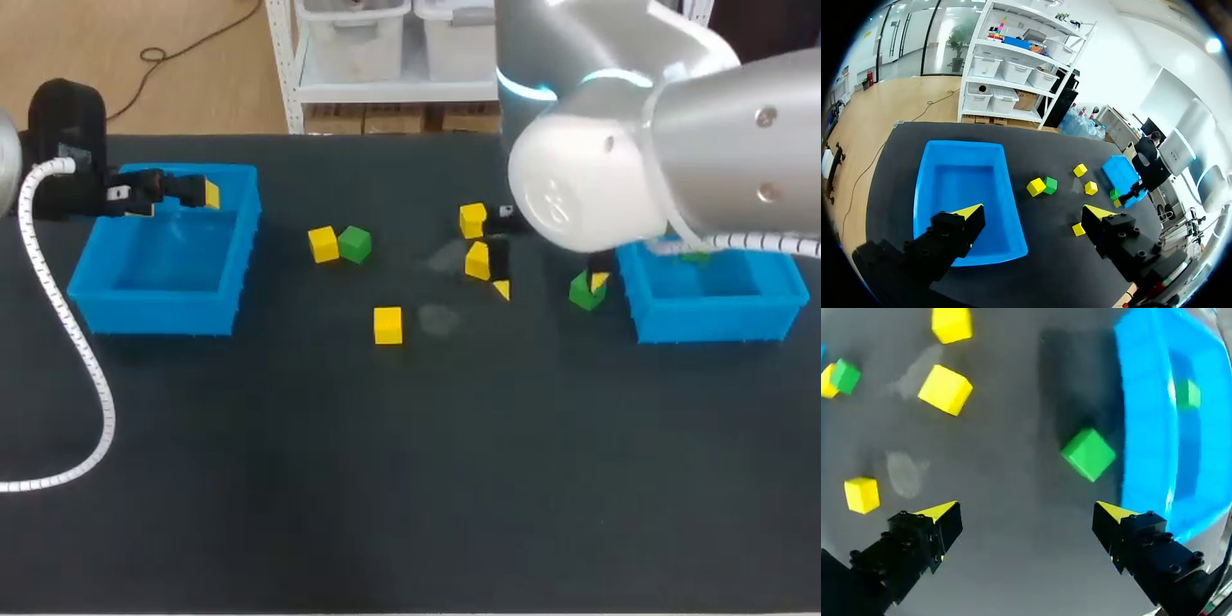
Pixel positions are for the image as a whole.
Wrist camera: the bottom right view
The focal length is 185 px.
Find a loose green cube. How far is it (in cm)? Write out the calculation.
Location: (1088, 453)
Edge pixels: (1074, 468), (1104, 439)
Span in the image = sqrt((1104 - 1074)^2 + (468 - 439)^2) = 42 px
Actual span ≈ 3.2 cm
Depth = focal length * actual span / span in the image = 185 * 3.2 / 42 = 14.1 cm
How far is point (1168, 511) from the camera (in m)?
0.101
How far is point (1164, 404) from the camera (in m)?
0.108
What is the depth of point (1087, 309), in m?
0.163
